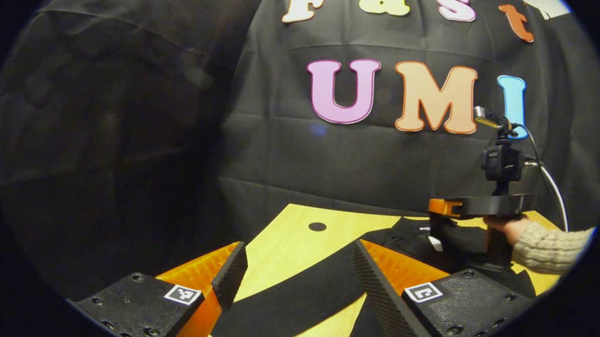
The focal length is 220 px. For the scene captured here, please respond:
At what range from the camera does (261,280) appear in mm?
357

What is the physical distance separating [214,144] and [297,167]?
384mm

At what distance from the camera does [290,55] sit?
2.749 ft

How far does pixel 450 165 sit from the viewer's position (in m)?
0.673

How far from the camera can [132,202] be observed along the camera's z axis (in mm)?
426

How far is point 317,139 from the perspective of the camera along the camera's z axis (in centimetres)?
86.7

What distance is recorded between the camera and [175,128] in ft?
1.891

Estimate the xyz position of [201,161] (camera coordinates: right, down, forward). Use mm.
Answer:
(-395, -24, 775)

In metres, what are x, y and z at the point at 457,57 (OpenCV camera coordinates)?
(0.645, -0.480, 0.546)

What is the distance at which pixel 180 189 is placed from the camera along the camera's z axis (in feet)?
2.181

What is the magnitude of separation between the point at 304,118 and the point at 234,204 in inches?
23.99

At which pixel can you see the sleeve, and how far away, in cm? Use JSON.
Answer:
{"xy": [294, 301], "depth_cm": 30.4}

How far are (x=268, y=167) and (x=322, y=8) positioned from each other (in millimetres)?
934

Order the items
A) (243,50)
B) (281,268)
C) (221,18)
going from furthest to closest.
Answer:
(243,50), (221,18), (281,268)

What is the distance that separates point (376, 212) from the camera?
836 mm

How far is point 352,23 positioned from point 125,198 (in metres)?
1.108

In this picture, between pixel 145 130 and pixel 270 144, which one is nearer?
pixel 145 130

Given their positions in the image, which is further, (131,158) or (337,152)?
(337,152)
